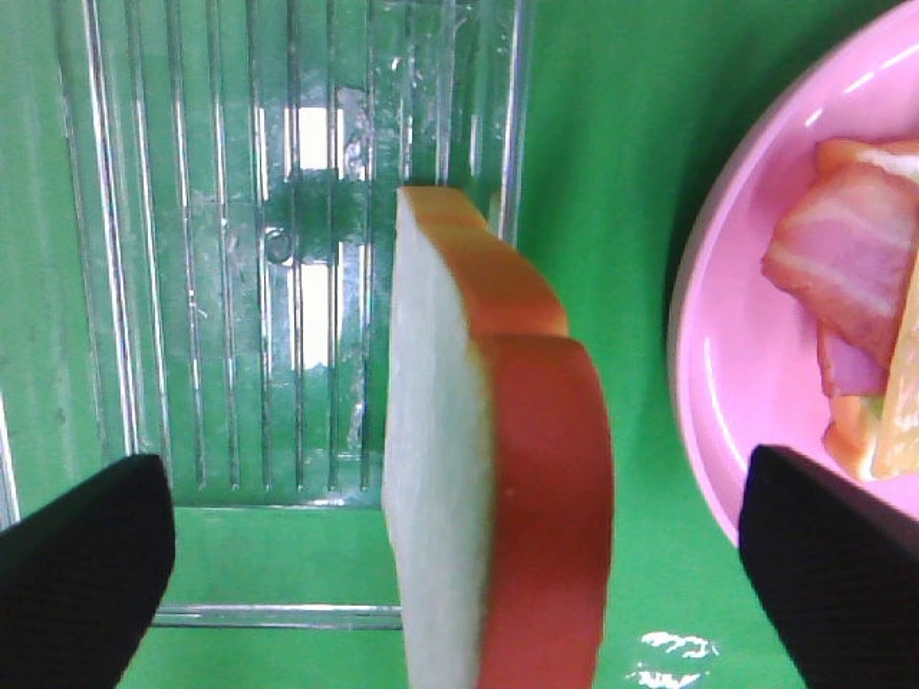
Prompt: In the camera view, which side of the bacon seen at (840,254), left or right, faces toward the gripper?
Response: left

Prompt: Which side of the gripper, from the camera's view, would an incorrect description put the bacon on, left or right?
Response: left

